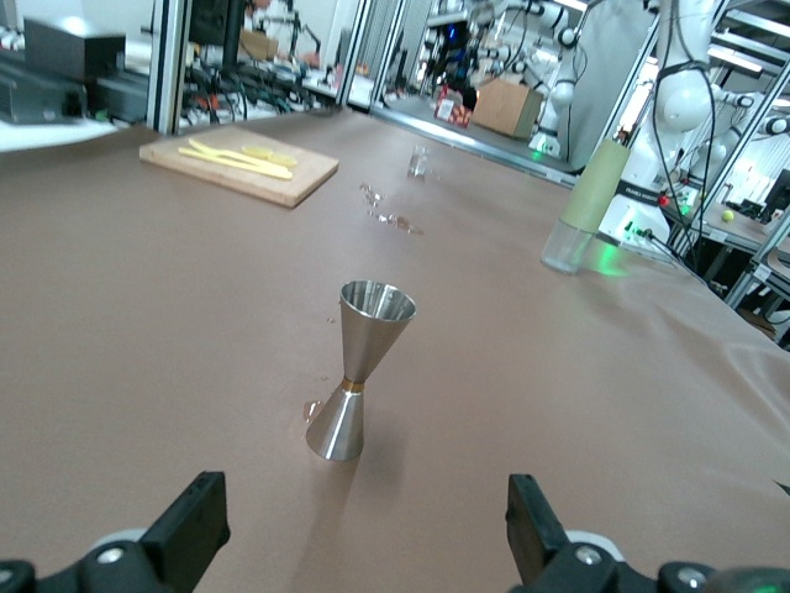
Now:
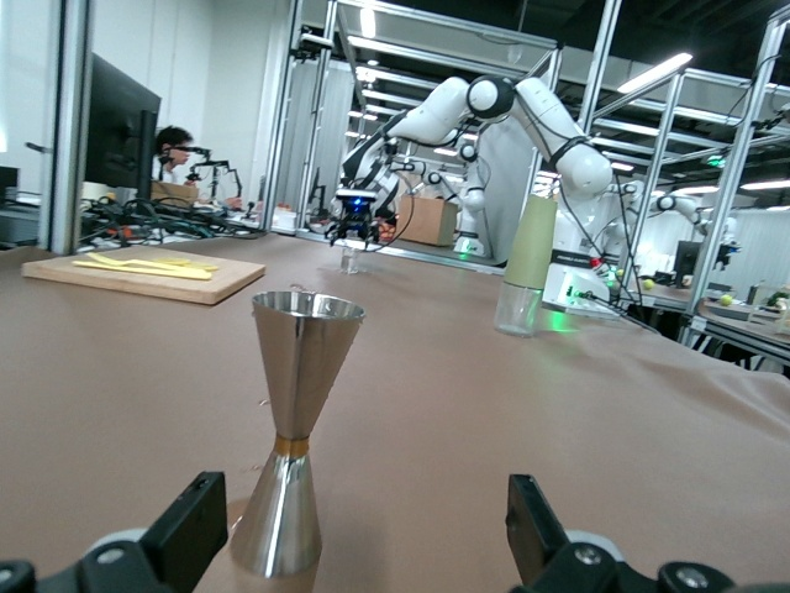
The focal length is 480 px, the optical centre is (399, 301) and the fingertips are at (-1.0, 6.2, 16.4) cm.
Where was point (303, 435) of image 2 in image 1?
[362, 381]
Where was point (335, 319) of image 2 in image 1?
[396, 317]
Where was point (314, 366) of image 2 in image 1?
[375, 346]
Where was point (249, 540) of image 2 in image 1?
[318, 435]
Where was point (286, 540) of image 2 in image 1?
[342, 440]
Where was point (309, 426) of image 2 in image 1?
[366, 376]
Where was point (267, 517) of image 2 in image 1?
[331, 424]
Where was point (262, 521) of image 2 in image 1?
[328, 426]
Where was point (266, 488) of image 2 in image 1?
[332, 407]
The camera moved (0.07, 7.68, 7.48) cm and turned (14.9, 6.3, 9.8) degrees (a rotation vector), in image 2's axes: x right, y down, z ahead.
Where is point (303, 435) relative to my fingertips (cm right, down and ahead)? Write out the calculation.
In image 1: (362, 381)
Lens distortion: small
Corrected for the turn = (362, 381) rotated by (-14.9, -6.3, -9.8) degrees = (330, 531)
Shift in y = 531 - 435 = 96 px
Pixels from centre = 531 - 301 = 230 px
Depth = (focal length · move down - pixels from centre · move ahead) / shift = (480 · 7.68 - 230 · 7.48) / 96 = (3686.4 - 1720.4) / 96 = 1966 / 96 = 20.5 cm
Right of the camera = (x - centre x) · depth / focal length = (303 - 399) · 20.5 / 480 = -4.1 cm
Down from the camera = (y - centre y) · depth / focal length = (435 - 301) · 20.5 / 480 = 5.7 cm
Offset = (right, down, depth) - fingertips = (-4.1, 5.7, 20.5) - (-1.0, 6.2, 16.4) = (-3.1, -0.5, 4.1) cm
Would the fingertips close on that exact spot? no
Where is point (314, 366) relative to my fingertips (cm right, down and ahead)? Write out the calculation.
In image 1: (375, 346)
Lens distortion: small
Corrected for the turn = (375, 346) rotated by (-14.9, -6.3, -9.8) degrees = (338, 487)
Shift in y = 487 - 366 = 121 px
Pixels from centre = 487 - 301 = 186 px
Depth = (focal length · move down - pixels from centre · move ahead) / shift = (480 · 7.68 - 186 · 7.48) / 121 = (3686.4 - 1391.28) / 121 = 2295.12 / 121 = 19.0 cm
Right of the camera = (x - centre x) · depth / focal length = (314 - 399) · 19.0 / 480 = -3.4 cm
Down from the camera = (y - centre y) · depth / focal length = (366 - 301) · 19.0 / 480 = 2.6 cm
Offset = (right, down, depth) - fingertips = (-3.4, 2.6, 19.0) - (-1.0, 6.2, 16.4) = (-2.4, -3.6, 2.6) cm
Would the fingertips close on that exact spot? no
